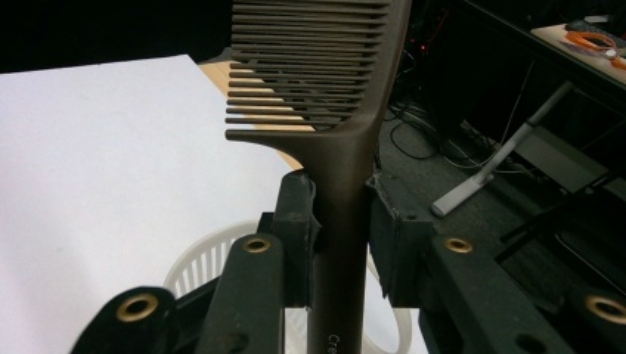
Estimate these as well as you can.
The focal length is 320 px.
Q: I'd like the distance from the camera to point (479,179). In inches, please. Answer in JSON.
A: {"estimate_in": 58.3}
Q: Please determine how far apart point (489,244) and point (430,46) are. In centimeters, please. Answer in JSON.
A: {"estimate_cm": 98.0}
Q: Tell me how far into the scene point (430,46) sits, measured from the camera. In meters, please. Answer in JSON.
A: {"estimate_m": 1.594}
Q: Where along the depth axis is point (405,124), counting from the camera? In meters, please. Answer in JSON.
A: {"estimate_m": 1.729}
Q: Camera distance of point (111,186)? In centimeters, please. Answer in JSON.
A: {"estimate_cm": 29.8}
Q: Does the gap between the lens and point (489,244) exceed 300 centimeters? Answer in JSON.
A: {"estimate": false}
